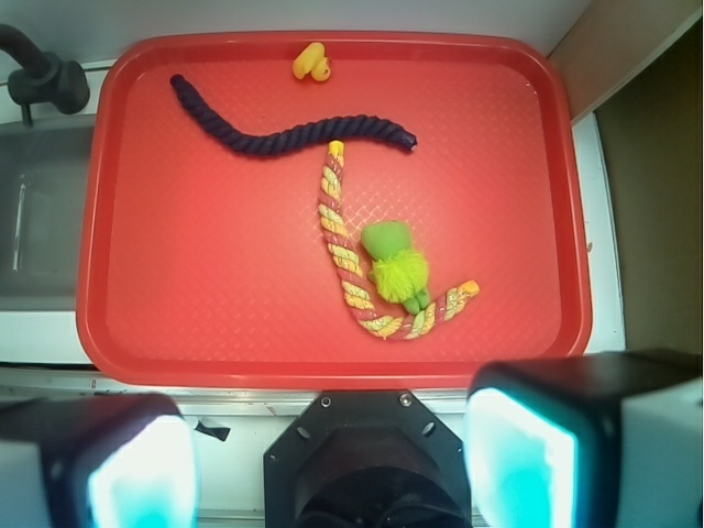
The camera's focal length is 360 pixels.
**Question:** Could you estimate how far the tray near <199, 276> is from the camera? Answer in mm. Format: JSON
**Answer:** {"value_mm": 292}

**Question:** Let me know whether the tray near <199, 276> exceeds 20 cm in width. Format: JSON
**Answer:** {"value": true}

